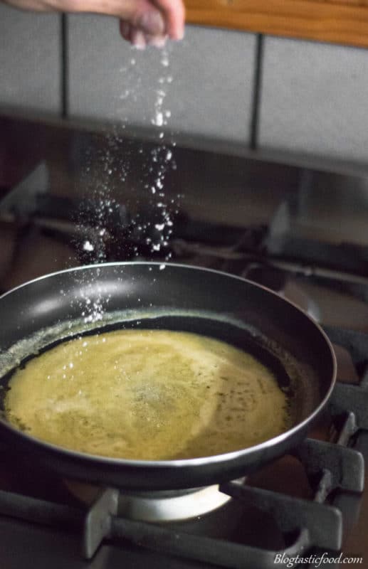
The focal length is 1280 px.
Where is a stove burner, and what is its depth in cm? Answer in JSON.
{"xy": [157, 503], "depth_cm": 82.0}
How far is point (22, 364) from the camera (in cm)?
94.0
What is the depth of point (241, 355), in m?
0.968
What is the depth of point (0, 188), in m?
1.187
